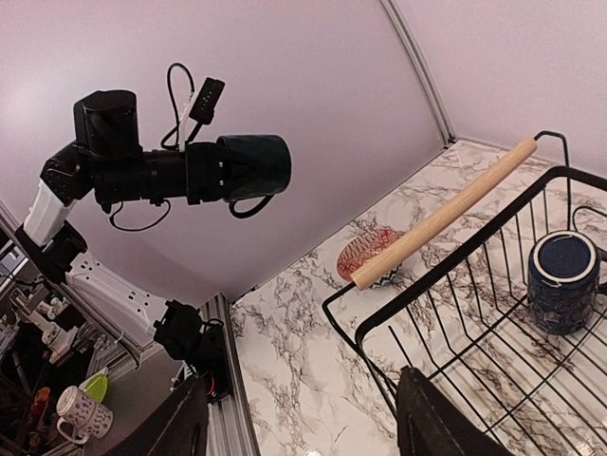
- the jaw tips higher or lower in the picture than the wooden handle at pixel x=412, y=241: Lower
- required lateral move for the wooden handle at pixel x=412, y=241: Right
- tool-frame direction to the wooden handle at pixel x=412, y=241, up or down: Down
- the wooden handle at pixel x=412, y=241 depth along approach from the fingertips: 7 inches
